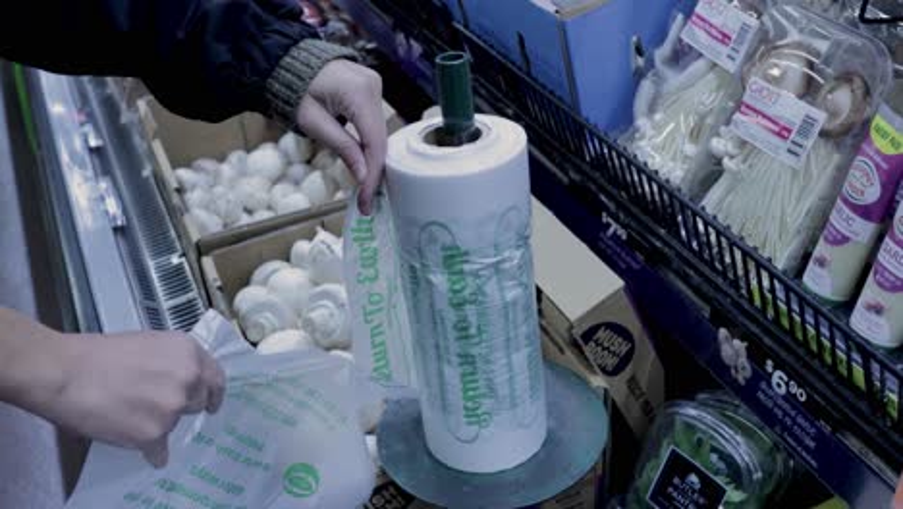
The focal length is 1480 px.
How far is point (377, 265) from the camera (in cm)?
123.2
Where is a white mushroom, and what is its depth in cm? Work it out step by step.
Position in the image: (328, 317)
Opposite edges: (323, 286), (332, 348)
Size in the image = √((332 − 323)² + (348 − 286)²) = 63 px
Physical size ≈ 7.1 cm
Distance = focal length × physical size ÷ size in the image = 1480 × 7.1 ÷ 63 = 166.8 cm
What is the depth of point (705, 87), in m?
1.417
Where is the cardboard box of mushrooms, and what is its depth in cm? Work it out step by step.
Position in the image: (240, 174)
Opposite edges: (155, 168), (352, 182)
Size in the image = √((352 − 155)² + (182 − 168)²) = 197 px
Physical size ≈ 27.8 cm
Distance = focal length × physical size ÷ size in the image = 1480 × 27.8 ÷ 197 = 208.9 cm
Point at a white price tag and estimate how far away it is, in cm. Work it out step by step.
Position in the image: (778, 122)
Opposite edges: (743, 99), (811, 145)
Size in the image = √((811 − 743)² + (145 − 99)²) = 82 px
Physical size ≈ 7.1 cm
Distance = focal length × physical size ÷ size in the image = 1480 × 7.1 ÷ 82 = 128.1 cm
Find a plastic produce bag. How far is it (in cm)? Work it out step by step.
Position in the image: (377, 297)
Opposite edges: (355, 199), (390, 390)
Size in the image = √((390 − 355)² + (390 − 199)²) = 194 px
Physical size ≈ 16.4 cm
Distance = focal length × physical size ÷ size in the image = 1480 × 16.4 ÷ 194 = 125.1 cm
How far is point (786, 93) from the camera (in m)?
1.278
